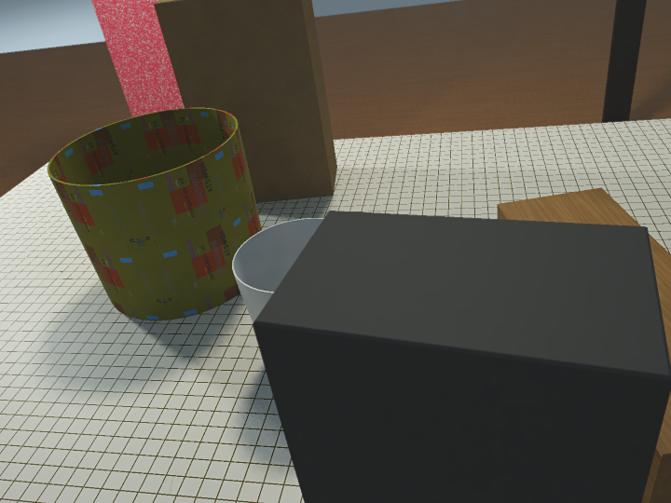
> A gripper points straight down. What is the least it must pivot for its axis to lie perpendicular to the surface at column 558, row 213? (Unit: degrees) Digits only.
0
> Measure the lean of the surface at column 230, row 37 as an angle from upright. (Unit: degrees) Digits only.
0
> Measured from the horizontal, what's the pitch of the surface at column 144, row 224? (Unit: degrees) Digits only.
89
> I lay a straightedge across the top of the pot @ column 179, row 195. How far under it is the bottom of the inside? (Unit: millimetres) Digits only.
137
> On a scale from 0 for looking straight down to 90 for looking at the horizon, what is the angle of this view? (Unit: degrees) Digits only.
57
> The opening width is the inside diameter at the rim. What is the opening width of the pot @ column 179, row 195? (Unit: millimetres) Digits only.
165
